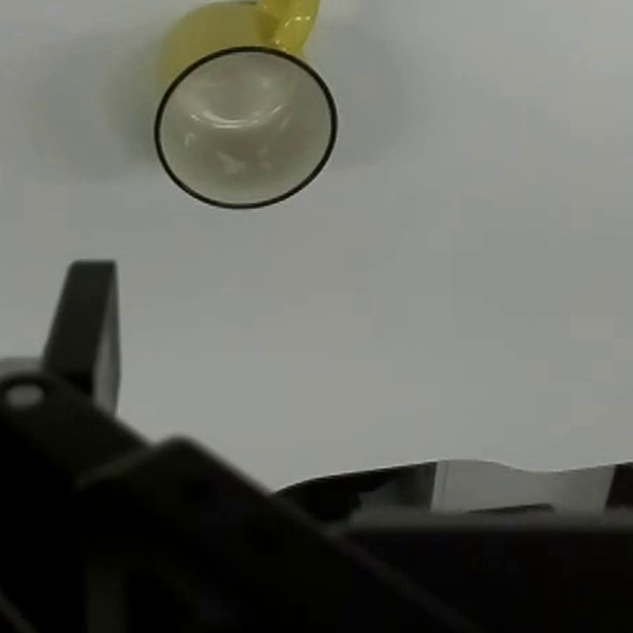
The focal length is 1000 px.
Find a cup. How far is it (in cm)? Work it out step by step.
Pixel: (244, 111)
Edge pixels: (227, 3), (258, 206)
Apparent span = √((258 − 227)² + (206 − 3)²) = 205 px
True span ≈ 11.5 cm
Distance from the camera = focal length × true span ÷ apparent span = 1000 × 11.5 ÷ 205 = 56.1 cm
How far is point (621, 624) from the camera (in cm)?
8.4
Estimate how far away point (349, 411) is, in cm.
74.9
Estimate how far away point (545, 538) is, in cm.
9.5
